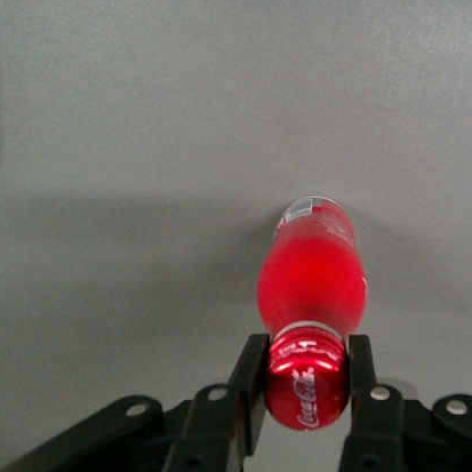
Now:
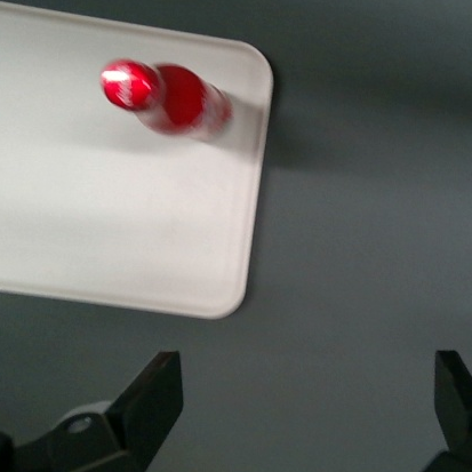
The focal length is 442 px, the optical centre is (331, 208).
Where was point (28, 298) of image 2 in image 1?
out of view
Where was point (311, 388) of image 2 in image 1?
[112, 293]
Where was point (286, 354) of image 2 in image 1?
[66, 245]
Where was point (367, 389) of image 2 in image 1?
[196, 292]
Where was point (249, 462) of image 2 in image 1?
[41, 401]
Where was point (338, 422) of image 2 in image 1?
[161, 342]
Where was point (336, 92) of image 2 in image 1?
out of view
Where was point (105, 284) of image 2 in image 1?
out of view
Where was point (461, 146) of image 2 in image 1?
out of view
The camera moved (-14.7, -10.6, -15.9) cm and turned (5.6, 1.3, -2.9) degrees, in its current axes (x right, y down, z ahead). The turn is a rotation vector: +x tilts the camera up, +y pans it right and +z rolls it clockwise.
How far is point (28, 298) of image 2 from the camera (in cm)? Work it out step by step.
In image 1: out of view, so can't triangulate
Depth: about 43.4 cm
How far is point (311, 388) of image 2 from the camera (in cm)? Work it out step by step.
In image 1: (112, 293)
Lens distortion: small
Corrected for the turn = (112, 293) rotated by (-5.6, -1.3, 2.9) degrees = (89, 328)
Disparity in x = 89 - 311 = -222 px
Pixels from centre = 89 - 331 = -242 px
Depth = (focal length * move right - pixels from centre * move ahead) / disparity = (442 * (-14.7) - (-242) * (-15.9)) / (-222) = (-6497.4 - 3847.8) / (-222) = -10345.2 / (-222) = 46.6 cm
